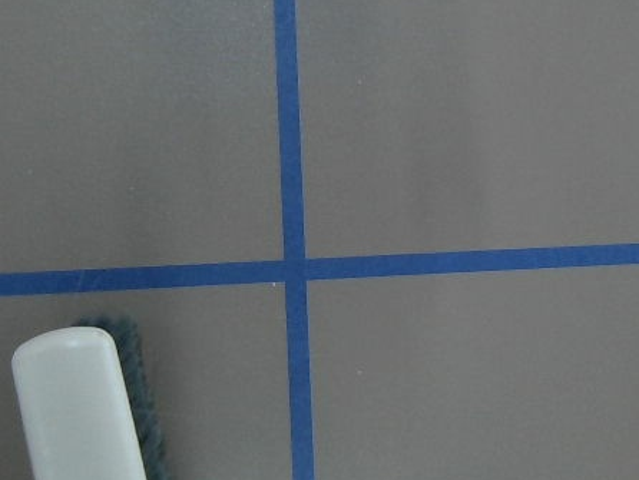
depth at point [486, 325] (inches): 12.0
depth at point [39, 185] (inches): 11.6
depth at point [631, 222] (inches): 12.3
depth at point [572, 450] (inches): 12.0
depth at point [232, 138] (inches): 11.9
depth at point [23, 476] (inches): 11.4
